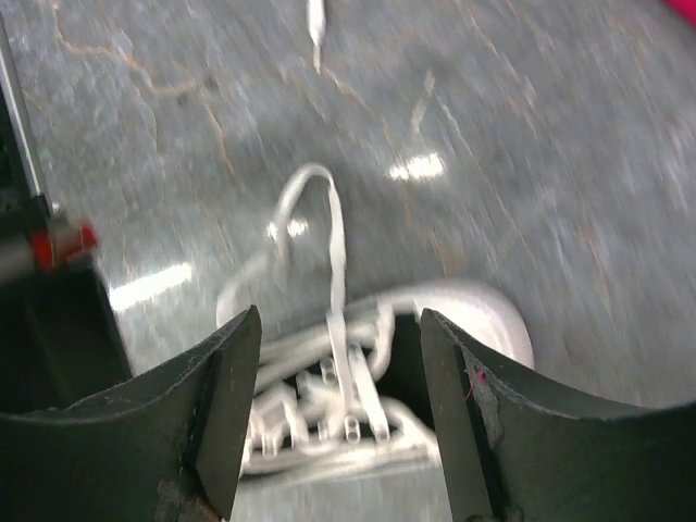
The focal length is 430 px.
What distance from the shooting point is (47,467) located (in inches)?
1.89

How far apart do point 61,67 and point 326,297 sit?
305 mm

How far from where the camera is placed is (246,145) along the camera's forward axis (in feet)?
0.980

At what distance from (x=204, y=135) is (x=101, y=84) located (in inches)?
4.45

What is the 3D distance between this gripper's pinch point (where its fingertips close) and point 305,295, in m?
0.141

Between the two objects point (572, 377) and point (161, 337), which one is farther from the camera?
point (161, 337)

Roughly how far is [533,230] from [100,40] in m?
0.359

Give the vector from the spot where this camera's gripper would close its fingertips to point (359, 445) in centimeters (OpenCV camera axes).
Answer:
(0.9, 7.8, 8.0)

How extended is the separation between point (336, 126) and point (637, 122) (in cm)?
16.9

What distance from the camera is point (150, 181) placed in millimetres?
328

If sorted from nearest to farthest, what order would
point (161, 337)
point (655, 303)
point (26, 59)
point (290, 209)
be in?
point (655, 303), point (290, 209), point (161, 337), point (26, 59)

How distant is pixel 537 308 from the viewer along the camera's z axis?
0.785ft

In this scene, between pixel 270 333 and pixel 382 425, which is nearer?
pixel 382 425

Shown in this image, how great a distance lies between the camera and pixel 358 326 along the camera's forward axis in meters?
0.228

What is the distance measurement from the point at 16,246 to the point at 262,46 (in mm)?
230

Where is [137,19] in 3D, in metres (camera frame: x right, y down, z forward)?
(-0.162, -0.189, 0.327)

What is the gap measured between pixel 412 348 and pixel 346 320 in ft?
0.131

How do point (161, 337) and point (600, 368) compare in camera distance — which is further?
point (161, 337)

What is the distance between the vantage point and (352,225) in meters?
0.274

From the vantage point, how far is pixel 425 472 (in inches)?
10.39

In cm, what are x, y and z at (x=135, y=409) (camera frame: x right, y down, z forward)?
(-3.4, 2.4, 6.8)

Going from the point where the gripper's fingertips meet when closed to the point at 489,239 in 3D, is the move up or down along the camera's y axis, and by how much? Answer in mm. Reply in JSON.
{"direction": "up", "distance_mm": 34}

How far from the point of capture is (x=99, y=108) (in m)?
0.344

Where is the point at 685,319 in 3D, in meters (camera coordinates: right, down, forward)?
(0.174, 0.029, 0.216)

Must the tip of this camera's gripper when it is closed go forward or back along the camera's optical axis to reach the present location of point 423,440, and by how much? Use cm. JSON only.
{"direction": "forward", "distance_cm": 7.3}

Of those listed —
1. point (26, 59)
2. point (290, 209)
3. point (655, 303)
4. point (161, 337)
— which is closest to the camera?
point (655, 303)

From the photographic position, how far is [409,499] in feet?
0.881
